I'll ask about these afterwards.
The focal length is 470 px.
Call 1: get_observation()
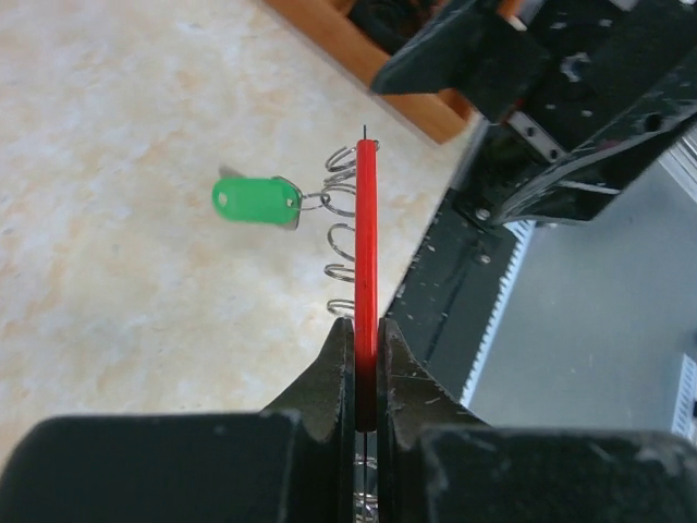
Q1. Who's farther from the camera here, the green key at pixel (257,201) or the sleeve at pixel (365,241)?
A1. The green key

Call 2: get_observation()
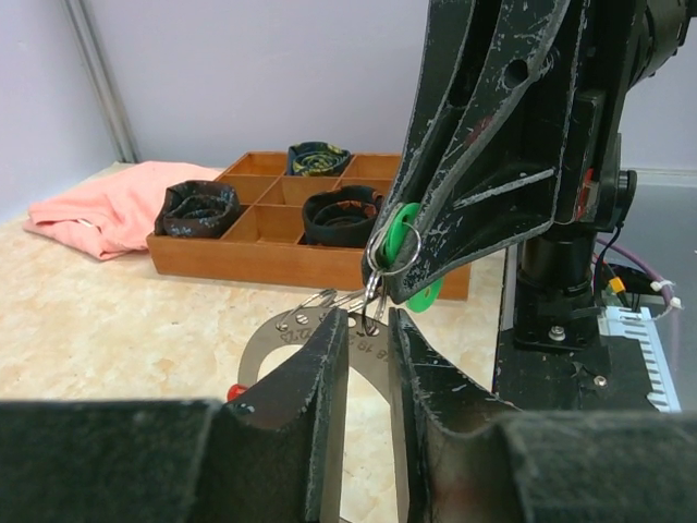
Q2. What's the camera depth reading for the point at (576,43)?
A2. About 5.8 in

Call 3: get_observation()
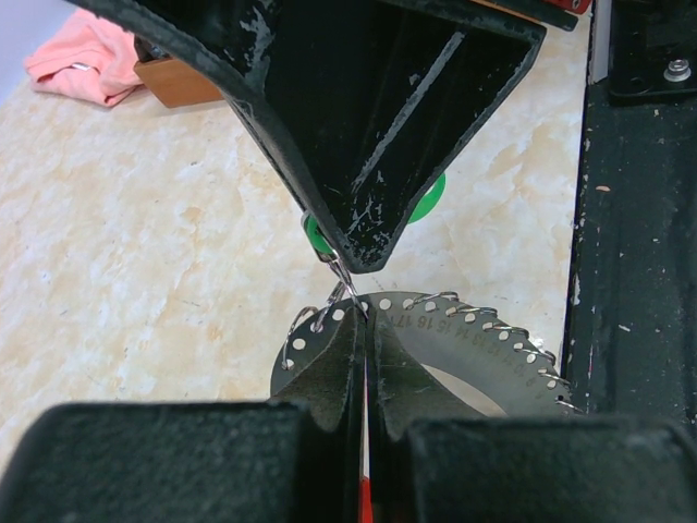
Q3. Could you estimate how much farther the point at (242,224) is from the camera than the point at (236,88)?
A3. About 10.8 in

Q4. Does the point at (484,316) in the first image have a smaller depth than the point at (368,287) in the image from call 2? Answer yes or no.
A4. No

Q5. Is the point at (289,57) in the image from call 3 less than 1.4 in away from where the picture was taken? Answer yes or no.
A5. No

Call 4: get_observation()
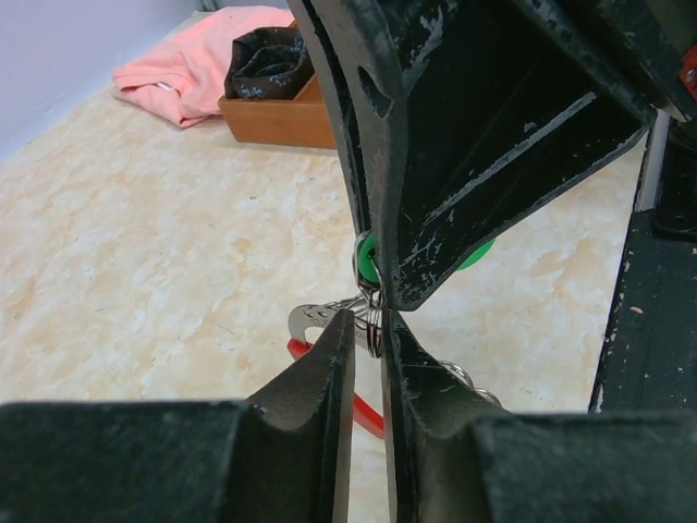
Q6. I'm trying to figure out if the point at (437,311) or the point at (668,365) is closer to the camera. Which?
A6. The point at (668,365)

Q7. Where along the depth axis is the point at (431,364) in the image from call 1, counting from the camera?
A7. About 18.8 in

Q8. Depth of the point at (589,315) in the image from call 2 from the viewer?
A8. About 15.8 in

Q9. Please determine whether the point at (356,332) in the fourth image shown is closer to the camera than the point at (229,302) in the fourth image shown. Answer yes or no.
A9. Yes

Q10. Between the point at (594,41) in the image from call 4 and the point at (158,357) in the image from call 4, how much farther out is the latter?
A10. About 10.5 in

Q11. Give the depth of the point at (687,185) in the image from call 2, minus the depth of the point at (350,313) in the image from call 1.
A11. 6.1 in

